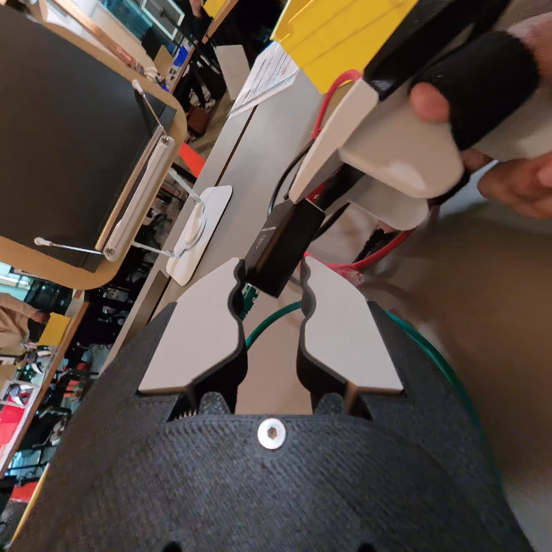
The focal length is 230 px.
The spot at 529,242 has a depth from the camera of one hundred thirty-nine millimetres.
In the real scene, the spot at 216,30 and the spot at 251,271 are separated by two thousand eight hundred forty-four millimetres, point to point.
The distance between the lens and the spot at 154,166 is three hundred fifty-four millimetres.
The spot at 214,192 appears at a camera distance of five hundred twenty-six millimetres.
